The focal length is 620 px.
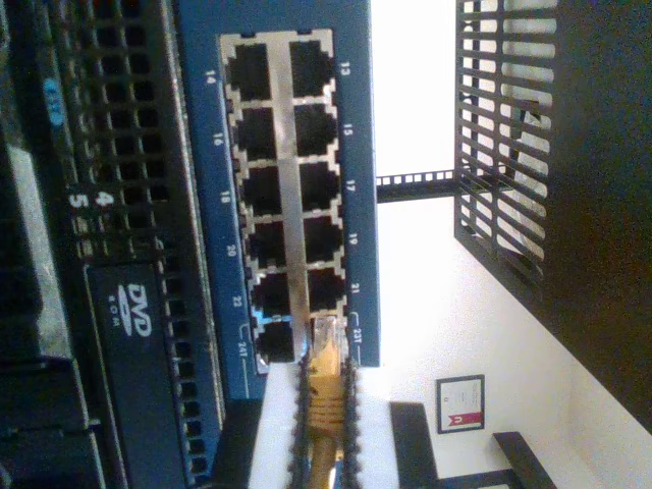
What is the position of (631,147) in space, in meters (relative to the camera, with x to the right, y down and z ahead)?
(0.144, -0.046, 0.303)

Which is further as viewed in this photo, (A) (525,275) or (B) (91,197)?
(A) (525,275)

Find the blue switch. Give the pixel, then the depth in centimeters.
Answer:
(359, 122), 15.1 centimeters

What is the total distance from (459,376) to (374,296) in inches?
110.15

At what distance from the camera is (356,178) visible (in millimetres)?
156

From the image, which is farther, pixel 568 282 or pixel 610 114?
pixel 568 282

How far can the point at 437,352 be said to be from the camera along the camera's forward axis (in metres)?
2.780

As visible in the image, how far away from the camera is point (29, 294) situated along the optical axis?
13.8 centimetres

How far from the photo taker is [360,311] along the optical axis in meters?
0.168

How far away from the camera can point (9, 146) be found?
128 mm

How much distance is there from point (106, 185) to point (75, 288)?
25mm

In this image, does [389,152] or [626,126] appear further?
[389,152]

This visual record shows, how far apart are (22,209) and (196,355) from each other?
0.052 meters

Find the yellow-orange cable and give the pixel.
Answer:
(324,402)

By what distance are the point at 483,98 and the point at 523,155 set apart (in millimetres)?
85

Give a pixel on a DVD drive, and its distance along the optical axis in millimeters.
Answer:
(127, 307), 146 millimeters

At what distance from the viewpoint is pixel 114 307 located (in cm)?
14.5

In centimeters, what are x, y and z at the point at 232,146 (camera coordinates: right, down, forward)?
(-2.4, -2.3, 14.8)

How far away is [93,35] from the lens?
12.7 centimetres

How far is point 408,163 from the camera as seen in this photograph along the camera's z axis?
2064 millimetres
